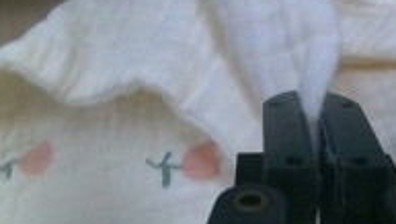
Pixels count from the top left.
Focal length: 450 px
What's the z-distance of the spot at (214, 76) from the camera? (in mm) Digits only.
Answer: 147
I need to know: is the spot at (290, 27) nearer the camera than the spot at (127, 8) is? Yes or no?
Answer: Yes.
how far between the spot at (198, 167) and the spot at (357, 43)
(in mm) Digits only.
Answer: 65
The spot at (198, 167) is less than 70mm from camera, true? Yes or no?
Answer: No.
